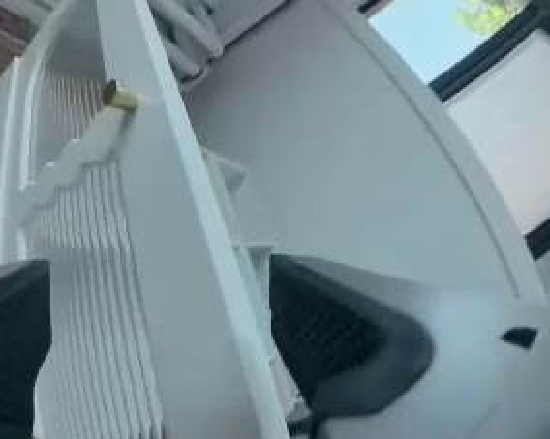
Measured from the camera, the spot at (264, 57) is 156 centimetres away.
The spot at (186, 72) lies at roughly 141 centimetres from the camera.
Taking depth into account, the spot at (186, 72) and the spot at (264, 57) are 48 centimetres apart.
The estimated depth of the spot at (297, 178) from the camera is 145 centimetres.
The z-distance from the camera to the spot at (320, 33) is 145 centimetres.
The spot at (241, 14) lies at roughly 149 centimetres from the camera.
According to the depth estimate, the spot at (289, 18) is 152 centimetres from the camera.
